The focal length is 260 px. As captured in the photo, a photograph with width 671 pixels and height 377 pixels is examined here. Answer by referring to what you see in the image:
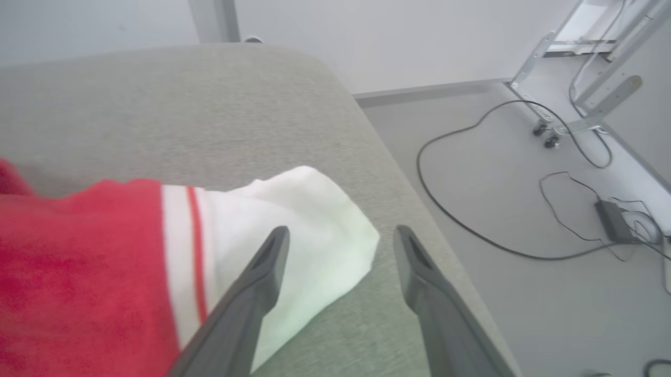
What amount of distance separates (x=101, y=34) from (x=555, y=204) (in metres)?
1.082

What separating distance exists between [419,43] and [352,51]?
0.666 ft

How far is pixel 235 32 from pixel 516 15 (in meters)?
0.796

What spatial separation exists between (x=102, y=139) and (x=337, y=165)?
209mm

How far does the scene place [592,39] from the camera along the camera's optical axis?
1246mm

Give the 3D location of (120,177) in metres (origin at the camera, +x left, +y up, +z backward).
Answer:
(0.170, 0.007, -0.201)

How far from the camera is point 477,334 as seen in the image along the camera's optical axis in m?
0.062

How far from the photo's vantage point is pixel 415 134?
82.4 centimetres

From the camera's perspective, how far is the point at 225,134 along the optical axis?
0.244 metres

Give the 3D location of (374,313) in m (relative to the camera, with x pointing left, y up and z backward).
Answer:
(-0.027, -0.085, -0.173)

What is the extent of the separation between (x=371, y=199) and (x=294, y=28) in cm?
46.8

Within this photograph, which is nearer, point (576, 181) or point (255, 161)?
point (255, 161)

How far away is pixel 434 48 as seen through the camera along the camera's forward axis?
2.375 feet

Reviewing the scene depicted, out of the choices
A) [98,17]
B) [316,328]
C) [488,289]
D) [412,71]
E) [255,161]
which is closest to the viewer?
[316,328]

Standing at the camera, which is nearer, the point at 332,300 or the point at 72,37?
the point at 332,300

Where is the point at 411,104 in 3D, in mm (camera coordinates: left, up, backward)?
(-270, 289, -905)

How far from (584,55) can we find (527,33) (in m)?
0.787

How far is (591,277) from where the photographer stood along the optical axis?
607mm

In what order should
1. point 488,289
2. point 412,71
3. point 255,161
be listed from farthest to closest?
point 412,71 > point 488,289 > point 255,161

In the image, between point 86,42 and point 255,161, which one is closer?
point 255,161

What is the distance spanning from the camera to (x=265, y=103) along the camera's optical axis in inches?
11.00

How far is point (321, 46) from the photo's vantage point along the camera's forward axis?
587 millimetres

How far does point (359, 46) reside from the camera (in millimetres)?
627
